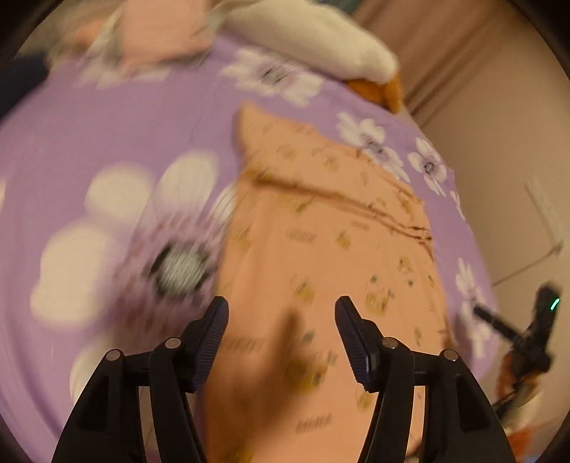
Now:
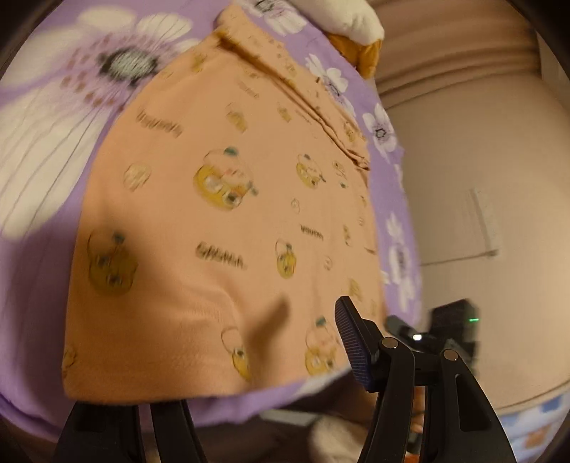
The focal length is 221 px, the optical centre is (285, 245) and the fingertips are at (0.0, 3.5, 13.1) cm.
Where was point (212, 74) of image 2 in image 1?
[263, 244]
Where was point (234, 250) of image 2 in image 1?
[324, 412]
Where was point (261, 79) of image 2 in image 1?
[310, 207]
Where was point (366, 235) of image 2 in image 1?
[437, 318]
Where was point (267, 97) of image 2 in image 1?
[322, 232]
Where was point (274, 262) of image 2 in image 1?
[355, 405]
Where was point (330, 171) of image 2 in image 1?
[396, 277]
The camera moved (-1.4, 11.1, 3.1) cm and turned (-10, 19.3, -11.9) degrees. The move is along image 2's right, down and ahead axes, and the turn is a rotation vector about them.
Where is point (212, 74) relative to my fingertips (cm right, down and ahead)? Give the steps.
Same point in image 1: (263, 244)
Lens distortion: too large to triangulate
Depth ≈ 15.4 cm
Right of the camera ≈ -7.0 cm
Down from the camera ≈ -16.2 cm
From the fingertips = (right, down, depth) - fingertips = (-7.0, -16.2, 15.4) - (0.0, 3.5, 13.1) = (-7.0, -19.7, 2.3) cm
Is that point where the fingertips would close? no
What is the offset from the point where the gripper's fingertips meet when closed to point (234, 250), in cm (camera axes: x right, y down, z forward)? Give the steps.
Same point in image 1: (324, 412)
Lens distortion: too large to triangulate
Depth ≈ 13.8 cm
Right of the camera = (x - centre x) · depth / focal length = (234 - 285) · 13.8 / 221 = -3.2 cm
Down from the camera = (y - centre y) · depth / focal length = (250 - 245) · 13.8 / 221 = 0.3 cm
From the fingertips = (right, down, depth) - fingertips = (-3.2, 0.3, 13.8) - (0.0, 3.5, 13.1) = (-3.2, -3.2, 0.7) cm
Is that point where the fingertips would close? no
